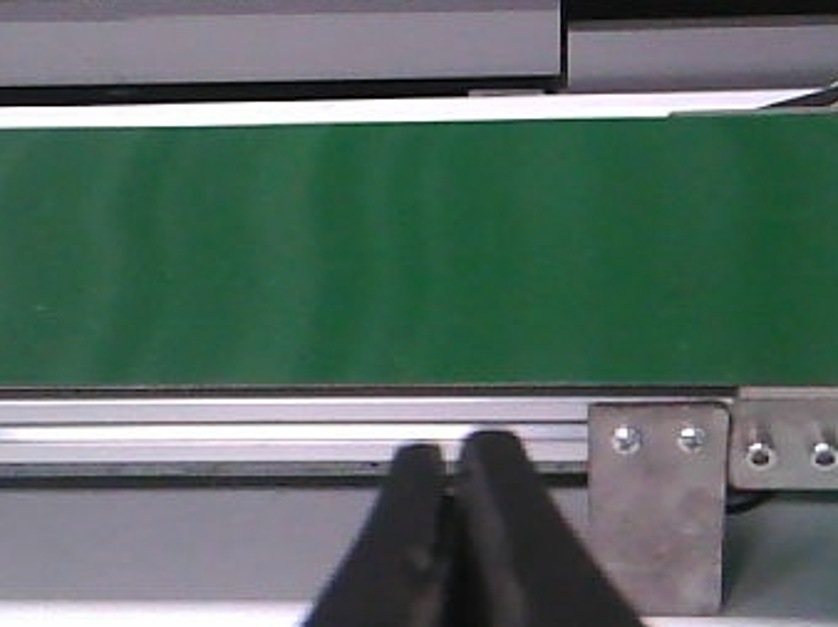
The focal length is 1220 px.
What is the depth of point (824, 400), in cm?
28.6
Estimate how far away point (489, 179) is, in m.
0.388
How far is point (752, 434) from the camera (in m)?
0.290
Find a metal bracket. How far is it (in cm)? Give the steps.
Location: (655, 454)
Opposite edges: (591, 508), (725, 508)
Span in the image = 725 − 591 = 134 px
Actual span ≈ 3.3 cm
Distance from the camera = focal length × actual span ÷ span in the image = 1220 × 3.3 ÷ 134 = 30.0 cm
